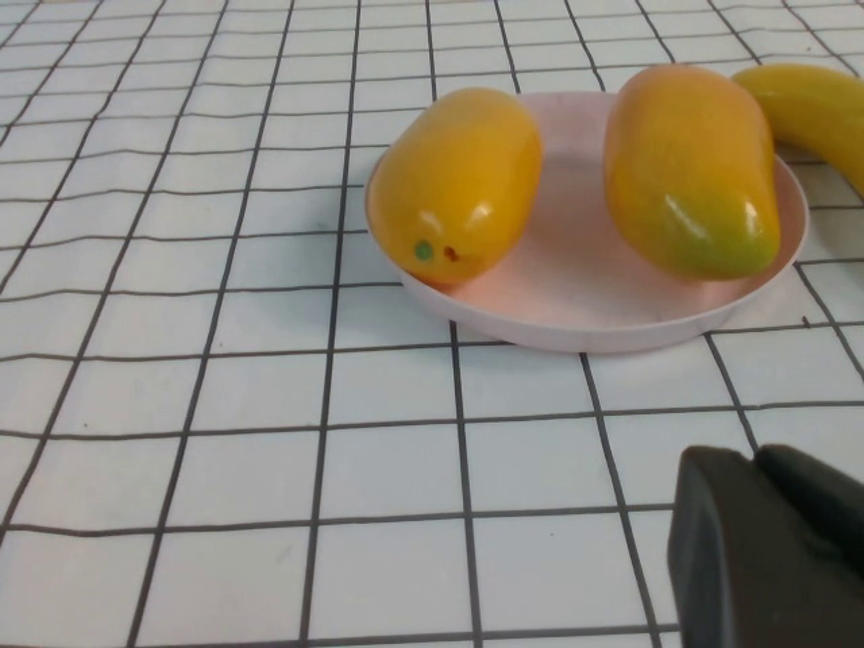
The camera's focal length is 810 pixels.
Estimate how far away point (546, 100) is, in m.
0.426
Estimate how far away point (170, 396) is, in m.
0.302
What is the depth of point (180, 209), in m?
0.394
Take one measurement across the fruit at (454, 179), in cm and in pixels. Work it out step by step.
Physical span ≈ 6.6 cm
Edges: (405, 130), (517, 242)
Apparent span = √((517 - 405)² + (242 - 130)²) = 158 px
